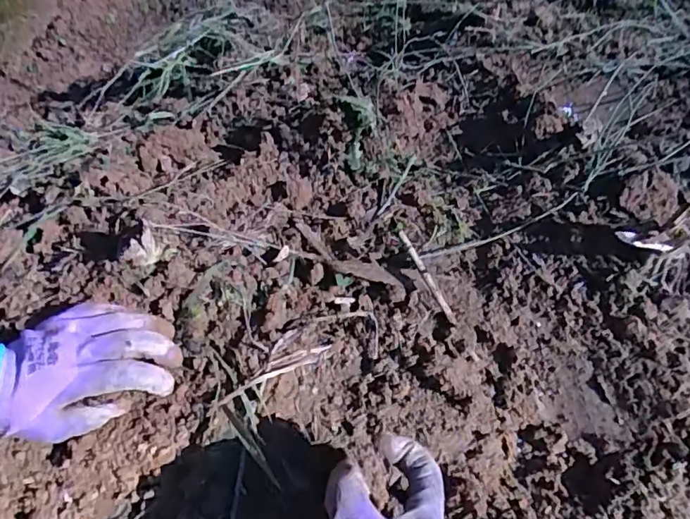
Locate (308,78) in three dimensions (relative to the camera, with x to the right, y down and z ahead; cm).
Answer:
(-5.0, -24.3, 72.7)

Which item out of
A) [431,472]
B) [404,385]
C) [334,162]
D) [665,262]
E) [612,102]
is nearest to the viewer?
[431,472]

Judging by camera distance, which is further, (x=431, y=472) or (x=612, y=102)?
(x=612, y=102)

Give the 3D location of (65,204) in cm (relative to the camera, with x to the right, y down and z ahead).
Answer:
(-27.3, -5.3, 52.7)

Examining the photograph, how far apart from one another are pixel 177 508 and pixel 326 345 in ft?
0.556

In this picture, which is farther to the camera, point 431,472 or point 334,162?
point 334,162

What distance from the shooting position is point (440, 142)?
65.1cm

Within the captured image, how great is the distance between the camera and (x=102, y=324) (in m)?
0.424

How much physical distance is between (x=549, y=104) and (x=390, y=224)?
234 mm

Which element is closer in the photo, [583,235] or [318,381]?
[318,381]

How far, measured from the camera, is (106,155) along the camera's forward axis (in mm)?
594

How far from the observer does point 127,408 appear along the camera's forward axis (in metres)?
0.419

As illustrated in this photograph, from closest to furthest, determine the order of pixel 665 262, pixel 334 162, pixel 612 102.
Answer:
1. pixel 665 262
2. pixel 334 162
3. pixel 612 102

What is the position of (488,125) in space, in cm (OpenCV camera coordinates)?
(17.4, -16.2, 65.1)

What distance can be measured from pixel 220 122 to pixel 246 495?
0.462 meters

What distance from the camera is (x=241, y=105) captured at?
0.694 meters

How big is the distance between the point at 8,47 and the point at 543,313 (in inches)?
39.71

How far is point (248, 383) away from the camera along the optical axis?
432 mm

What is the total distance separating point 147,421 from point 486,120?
50.2 centimetres

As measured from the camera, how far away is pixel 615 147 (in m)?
0.606

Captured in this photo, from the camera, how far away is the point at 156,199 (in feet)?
1.721

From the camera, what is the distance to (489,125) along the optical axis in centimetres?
64.9

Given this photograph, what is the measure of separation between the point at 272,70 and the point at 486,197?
34.4cm
